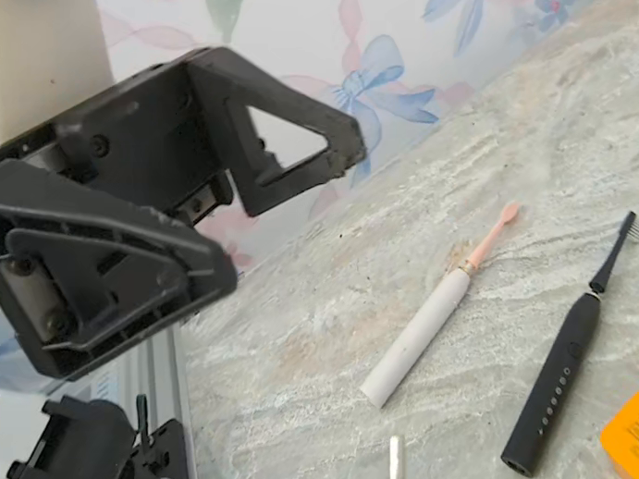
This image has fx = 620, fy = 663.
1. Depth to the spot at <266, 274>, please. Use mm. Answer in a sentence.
The camera is separated from the spot at <266, 274> by 751mm.
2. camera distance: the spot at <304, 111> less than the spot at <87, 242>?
No.
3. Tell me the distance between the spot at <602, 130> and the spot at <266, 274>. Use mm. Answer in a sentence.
The distance of the spot at <602, 130> from the spot at <266, 274> is about 404mm.
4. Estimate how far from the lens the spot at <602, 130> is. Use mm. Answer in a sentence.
The camera sees the spot at <602, 130> at a depth of 586mm.
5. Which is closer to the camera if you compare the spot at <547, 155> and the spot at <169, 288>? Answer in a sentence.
Between the spot at <547, 155> and the spot at <169, 288>, the one that comes first in depth is the spot at <169, 288>.
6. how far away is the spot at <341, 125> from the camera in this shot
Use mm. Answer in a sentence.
Looking through the camera, the spot at <341, 125> is about 208mm away.
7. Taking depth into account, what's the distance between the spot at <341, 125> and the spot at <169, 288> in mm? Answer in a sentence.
The spot at <169, 288> lies at a distance from the spot at <341, 125> of about 74mm.
